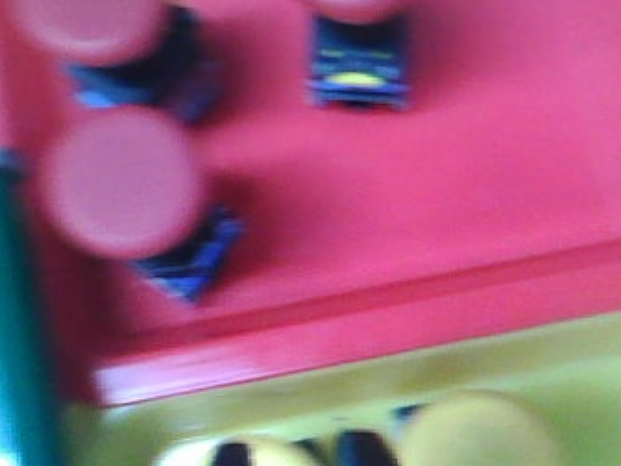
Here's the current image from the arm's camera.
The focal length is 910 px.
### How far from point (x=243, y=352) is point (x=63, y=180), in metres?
0.071

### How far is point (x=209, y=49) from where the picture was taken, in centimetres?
30.7

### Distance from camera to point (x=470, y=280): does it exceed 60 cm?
No.

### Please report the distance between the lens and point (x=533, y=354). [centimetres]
27.3

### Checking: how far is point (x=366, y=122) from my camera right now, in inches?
11.8

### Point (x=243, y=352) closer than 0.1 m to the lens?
No.

